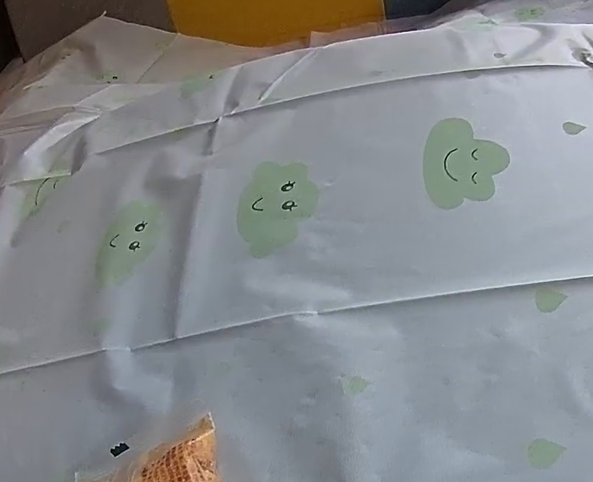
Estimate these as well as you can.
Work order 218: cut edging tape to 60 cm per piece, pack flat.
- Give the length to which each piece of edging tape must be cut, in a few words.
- 60 cm
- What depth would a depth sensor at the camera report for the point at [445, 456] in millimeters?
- Roughly 153 millimeters
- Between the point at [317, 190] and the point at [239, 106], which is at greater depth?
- The point at [239, 106]
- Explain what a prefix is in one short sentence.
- A prefix is a group of letters added to the start of a word to change its meaning.
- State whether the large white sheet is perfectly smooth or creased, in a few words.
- It is creased.
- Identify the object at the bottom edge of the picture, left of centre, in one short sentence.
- It is a clear packet with something orange and waffle-patterned inside.
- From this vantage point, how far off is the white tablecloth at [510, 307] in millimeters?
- Roughly 184 millimeters
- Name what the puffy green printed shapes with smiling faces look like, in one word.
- Clouds
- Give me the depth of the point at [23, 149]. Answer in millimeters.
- Roughly 483 millimeters
